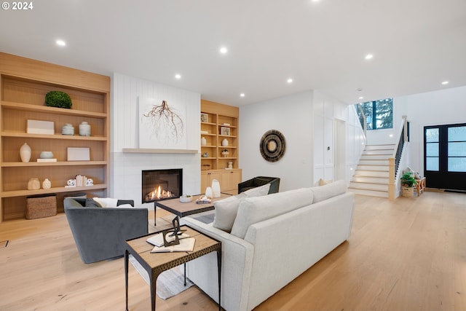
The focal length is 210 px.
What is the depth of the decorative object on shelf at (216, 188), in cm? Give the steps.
Opposite edges: (214, 179), (217, 197)
Actual span ≈ 35.9 cm
Apparent span = √((217 − 214)² + (197 − 179)²) = 18 px
Distance from the camera = focal length × actual span ÷ apparent span = 210 × 35.9 ÷ 18 = 418.8 cm
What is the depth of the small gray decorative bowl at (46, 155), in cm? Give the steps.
Opposite edges: (39, 154), (53, 155)
Actual span ≈ 26.3 cm
Apparent span = √((53 − 39)² + (155 − 154)²) = 14 px
Distance from the camera = focal length × actual span ÷ apparent span = 210 × 26.3 ÷ 14 = 394.5 cm
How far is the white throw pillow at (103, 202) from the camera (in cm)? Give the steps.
Opposite edges: (93, 199), (118, 200)
Actual span ≈ 36.0 cm
Apparent span = √((118 − 93)² + (200 − 199)²) = 25 px
Distance from the camera = focal length × actual span ÷ apparent span = 210 × 36.0 ÷ 25 = 302.4 cm
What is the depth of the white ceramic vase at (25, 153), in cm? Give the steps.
Opposite edges: (25, 142), (25, 162)
Actual span ≈ 35.8 cm
Apparent span = 162 − 142 = 20 px
Distance from the camera = focal length × actual span ÷ apparent span = 210 × 35.8 ÷ 20 = 375.9 cm
